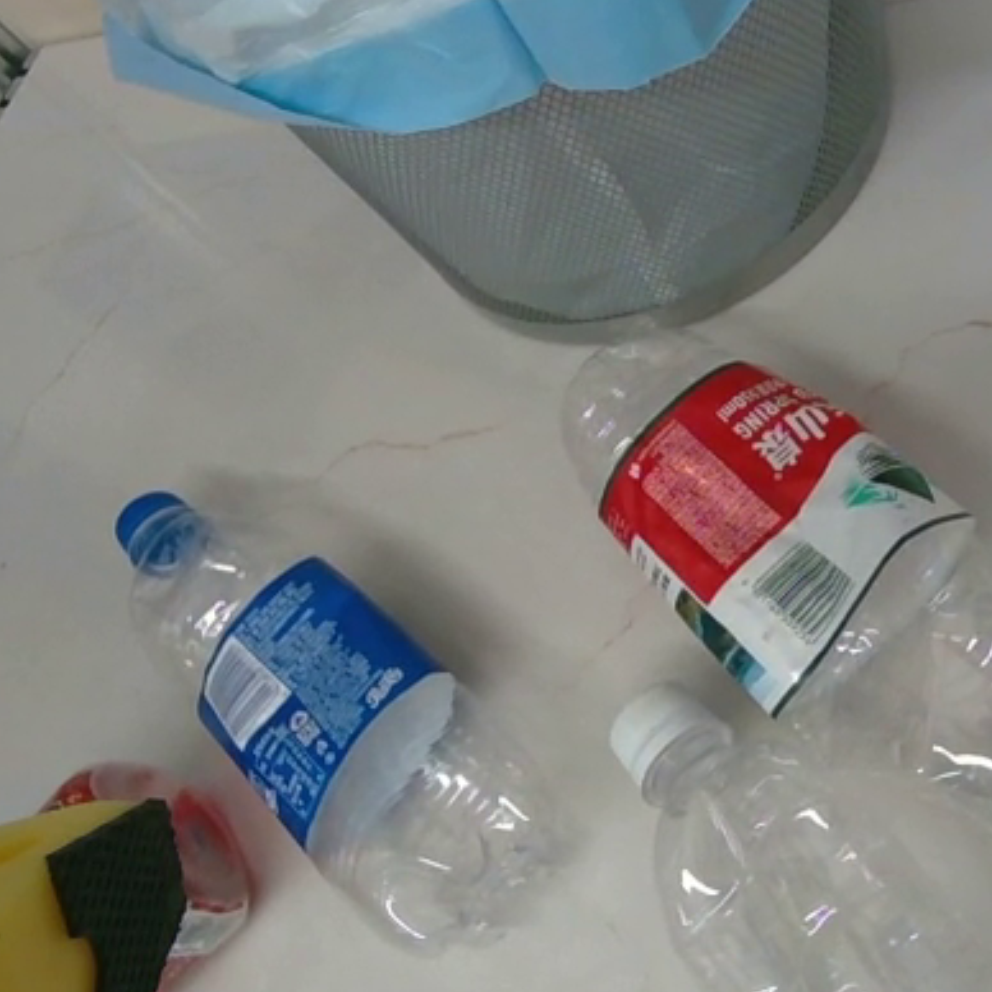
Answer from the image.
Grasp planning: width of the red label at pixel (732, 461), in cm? I'd say 6.9 centimetres.
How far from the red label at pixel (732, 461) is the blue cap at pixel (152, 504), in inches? Somewhere around 9.5 inches.
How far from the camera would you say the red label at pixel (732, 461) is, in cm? About 30.8 centimetres from the camera.
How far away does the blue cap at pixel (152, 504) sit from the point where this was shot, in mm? It's roughly 397 millimetres from the lens.
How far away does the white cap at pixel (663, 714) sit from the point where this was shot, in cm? Looks like 29.3 centimetres.
